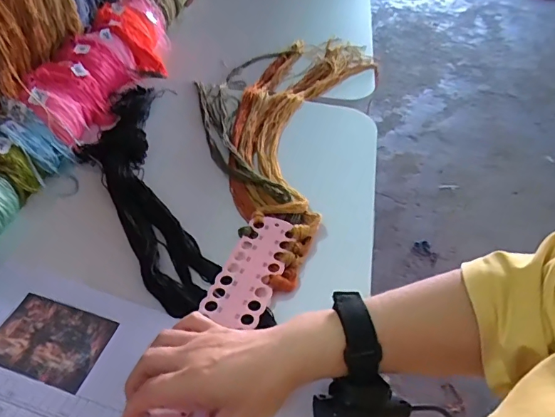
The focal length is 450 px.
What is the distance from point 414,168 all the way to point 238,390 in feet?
7.39

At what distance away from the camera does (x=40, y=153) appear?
0.51 meters

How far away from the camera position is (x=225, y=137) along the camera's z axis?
0.60 metres

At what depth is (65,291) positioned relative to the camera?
16.57 inches

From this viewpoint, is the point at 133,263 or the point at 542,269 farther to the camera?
the point at 133,263

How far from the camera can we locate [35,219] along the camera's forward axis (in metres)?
0.48

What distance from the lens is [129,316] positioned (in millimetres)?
410

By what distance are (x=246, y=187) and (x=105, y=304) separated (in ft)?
0.67

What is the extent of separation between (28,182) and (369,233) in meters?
0.39

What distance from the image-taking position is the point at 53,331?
39.3 centimetres

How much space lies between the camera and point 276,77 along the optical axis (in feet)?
2.55

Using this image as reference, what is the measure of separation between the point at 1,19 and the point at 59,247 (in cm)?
25.4

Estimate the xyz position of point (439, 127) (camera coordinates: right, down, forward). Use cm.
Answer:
(97.9, -48.5, 274.1)

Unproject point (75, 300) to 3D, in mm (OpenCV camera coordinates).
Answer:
(-189, 86, 418)

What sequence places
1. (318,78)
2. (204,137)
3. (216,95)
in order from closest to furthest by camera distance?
(204,137)
(216,95)
(318,78)

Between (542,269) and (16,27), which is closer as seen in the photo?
(542,269)

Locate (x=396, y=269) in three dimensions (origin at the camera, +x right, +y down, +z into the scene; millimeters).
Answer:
(480, 247, 1828)

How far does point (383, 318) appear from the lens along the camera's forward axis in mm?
349

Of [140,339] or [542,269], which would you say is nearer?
[542,269]

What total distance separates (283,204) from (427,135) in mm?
2387

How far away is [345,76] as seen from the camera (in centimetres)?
79.3

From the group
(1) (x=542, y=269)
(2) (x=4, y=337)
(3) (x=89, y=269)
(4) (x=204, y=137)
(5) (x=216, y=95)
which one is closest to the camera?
(1) (x=542, y=269)

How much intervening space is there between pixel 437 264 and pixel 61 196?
5.378 ft
